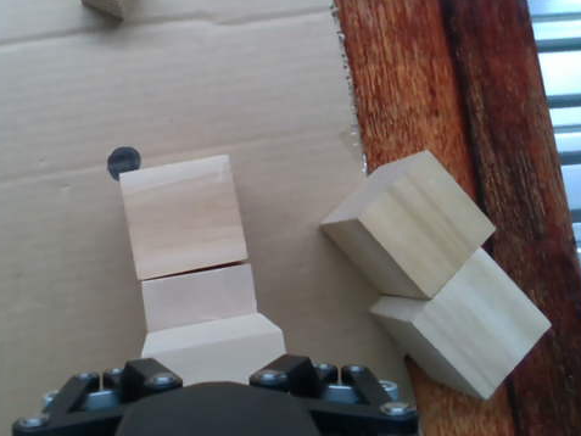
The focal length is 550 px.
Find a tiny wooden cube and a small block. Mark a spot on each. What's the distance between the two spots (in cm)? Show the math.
Tiny wooden cube: pixel (409, 228), depth: about 30.2 cm
Small block: pixel (469, 331), depth: about 30.2 cm
Difference across the image: about 6.5 cm
Depth difference = 30.2 - 30.2 = 0.0 cm
Distance = sqrt(difference across the image^2 + depth difference^2) = sqrt(6.5^2 + 0.0^2) = 6.5 cm
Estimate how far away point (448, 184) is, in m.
0.31
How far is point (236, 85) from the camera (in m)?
0.36
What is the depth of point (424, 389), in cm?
36.0
